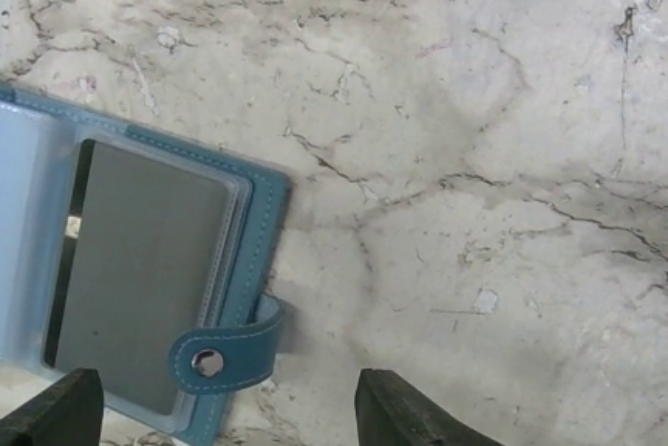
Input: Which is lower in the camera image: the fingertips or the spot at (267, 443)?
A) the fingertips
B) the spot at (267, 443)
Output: B
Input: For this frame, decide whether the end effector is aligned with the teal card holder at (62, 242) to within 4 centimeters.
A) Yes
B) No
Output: B
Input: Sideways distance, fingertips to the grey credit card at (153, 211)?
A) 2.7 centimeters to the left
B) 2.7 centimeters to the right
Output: A
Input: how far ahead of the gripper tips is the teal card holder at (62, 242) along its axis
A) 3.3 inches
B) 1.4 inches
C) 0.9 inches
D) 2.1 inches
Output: A
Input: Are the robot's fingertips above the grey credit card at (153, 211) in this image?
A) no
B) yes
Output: A
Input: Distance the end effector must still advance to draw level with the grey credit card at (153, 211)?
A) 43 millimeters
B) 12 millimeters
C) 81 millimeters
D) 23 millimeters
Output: C
